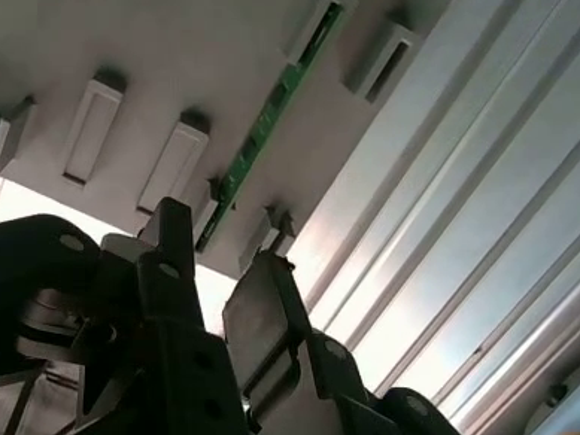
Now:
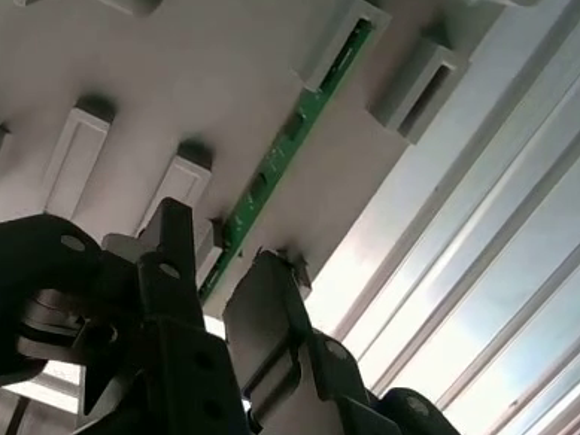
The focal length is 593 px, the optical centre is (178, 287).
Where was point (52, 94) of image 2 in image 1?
[73, 69]
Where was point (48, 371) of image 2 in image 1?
hidden
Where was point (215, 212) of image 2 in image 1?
[212, 173]
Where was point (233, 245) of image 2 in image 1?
[227, 198]
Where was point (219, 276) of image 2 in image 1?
[216, 226]
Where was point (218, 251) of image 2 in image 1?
[214, 203]
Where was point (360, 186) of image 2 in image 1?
[336, 150]
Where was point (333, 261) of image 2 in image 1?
[315, 218]
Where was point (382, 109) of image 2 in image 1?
[353, 81]
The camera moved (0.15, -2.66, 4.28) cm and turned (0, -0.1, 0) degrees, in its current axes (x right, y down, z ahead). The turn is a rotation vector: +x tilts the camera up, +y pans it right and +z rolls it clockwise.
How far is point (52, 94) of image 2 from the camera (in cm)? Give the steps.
Match in image 1: (73, 69)
Lens distortion: small
With the camera's turn undone = (73, 69) rotated by (0, 0.1, 0) degrees = (74, 69)
Shift in y = 69 - 94 = -25 px
Pixels from centre = 69 - 287 = -218 px
Depth = (focal length * move down - pixels from centre * move ahead) / shift = (593 * (-2.66) - (-218) * 4.28) / (-25) = (-1577.38 - (-933.04)) / (-25) = -644.34 / (-25) = 25.8 cm
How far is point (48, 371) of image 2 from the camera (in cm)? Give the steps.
Match in image 1: hidden, so can't triangulate
Estimated depth ≈ 34.0 cm
